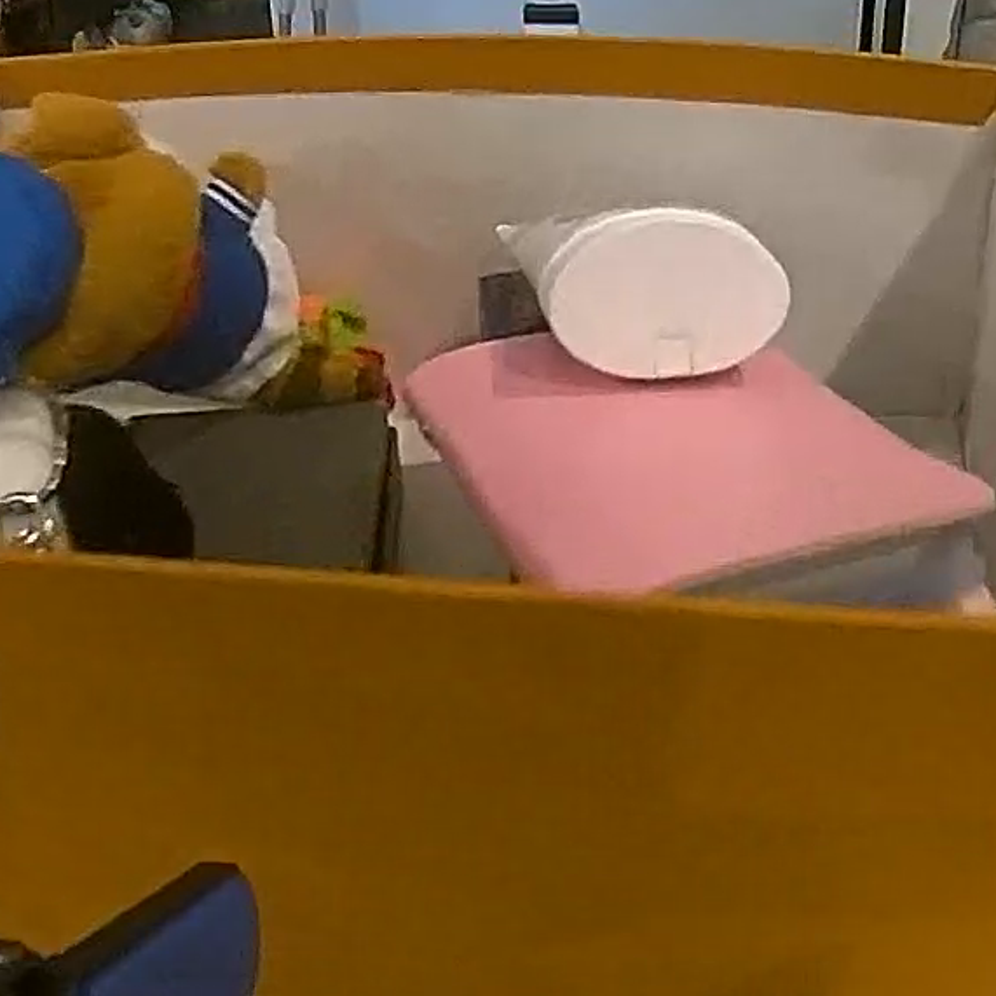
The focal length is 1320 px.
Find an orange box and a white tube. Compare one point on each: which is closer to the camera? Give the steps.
Orange box: pixel (396, 792), depth ≈ 18.0 cm
White tube: pixel (660, 295), depth ≈ 22.5 cm
Comparison: 18.0 < 22.5
Answer: orange box
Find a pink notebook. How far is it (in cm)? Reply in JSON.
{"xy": [675, 461], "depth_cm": 20.9}
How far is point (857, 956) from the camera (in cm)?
20.0
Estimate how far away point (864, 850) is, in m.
0.179
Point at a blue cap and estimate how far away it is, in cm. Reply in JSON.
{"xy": [65, 250], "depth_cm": 23.0}
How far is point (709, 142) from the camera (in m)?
0.327
